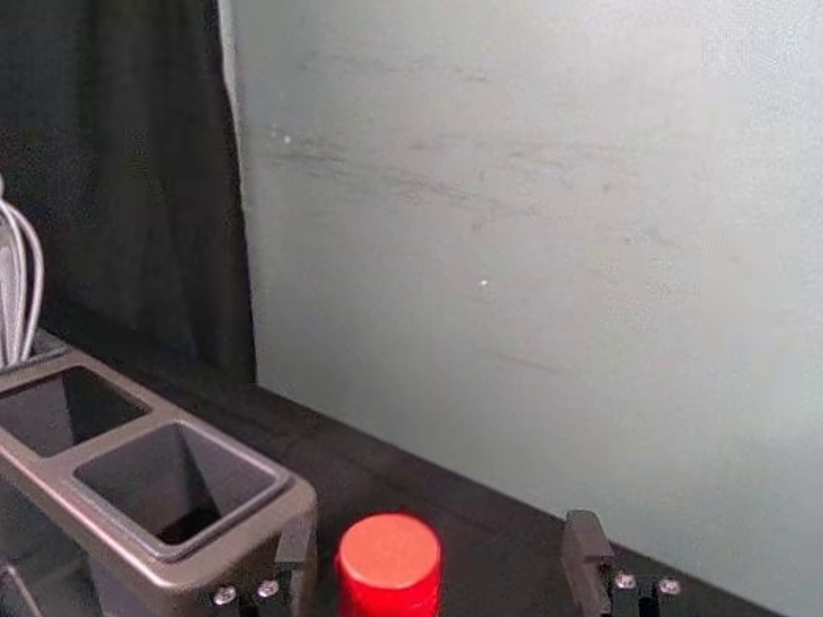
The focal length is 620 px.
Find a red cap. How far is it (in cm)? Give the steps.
Location: (391, 578)
Edges: (340, 580), (442, 580)
Span in pixels = 442 - 340 = 102 px
Real span: about 2.9 cm
Depth = focal length * real span / span in pixels = 620 * 2.9 / 102 = 17.6 cm
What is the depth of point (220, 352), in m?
1.001
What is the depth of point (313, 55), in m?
0.803
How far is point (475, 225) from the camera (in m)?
0.745
